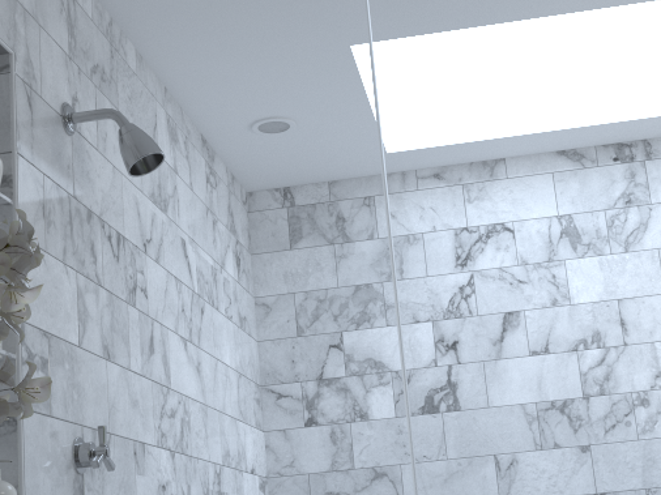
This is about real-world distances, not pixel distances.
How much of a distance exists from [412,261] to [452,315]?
44 cm

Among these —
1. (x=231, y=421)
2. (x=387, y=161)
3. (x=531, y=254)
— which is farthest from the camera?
(x=387, y=161)

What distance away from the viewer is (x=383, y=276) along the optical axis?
261 inches

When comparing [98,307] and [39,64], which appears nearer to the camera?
[98,307]

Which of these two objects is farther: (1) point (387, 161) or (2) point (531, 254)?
(1) point (387, 161)

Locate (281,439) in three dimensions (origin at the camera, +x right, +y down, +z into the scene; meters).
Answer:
(-0.27, 1.05, 6.27)

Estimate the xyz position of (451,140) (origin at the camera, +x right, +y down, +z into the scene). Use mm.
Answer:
(707, -625, 6790)

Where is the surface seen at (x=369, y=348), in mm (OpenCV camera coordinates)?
(214, 560, 6421)

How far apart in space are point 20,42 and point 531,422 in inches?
129

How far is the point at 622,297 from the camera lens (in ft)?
20.3

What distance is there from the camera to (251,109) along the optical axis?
22.0 ft

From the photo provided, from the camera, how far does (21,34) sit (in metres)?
6.06

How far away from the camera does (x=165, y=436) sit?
17.8 ft

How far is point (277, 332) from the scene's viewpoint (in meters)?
6.64

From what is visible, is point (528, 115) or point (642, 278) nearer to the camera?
point (642, 278)

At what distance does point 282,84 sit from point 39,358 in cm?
226

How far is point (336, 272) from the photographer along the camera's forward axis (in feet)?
22.1

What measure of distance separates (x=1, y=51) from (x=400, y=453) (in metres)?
2.92

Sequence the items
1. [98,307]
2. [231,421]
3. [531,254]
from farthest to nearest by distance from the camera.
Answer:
[531,254], [231,421], [98,307]

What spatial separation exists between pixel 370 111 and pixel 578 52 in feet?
4.30

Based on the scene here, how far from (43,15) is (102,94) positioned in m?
0.51

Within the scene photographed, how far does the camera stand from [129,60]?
21.4 feet

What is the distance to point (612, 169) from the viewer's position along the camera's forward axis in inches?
261
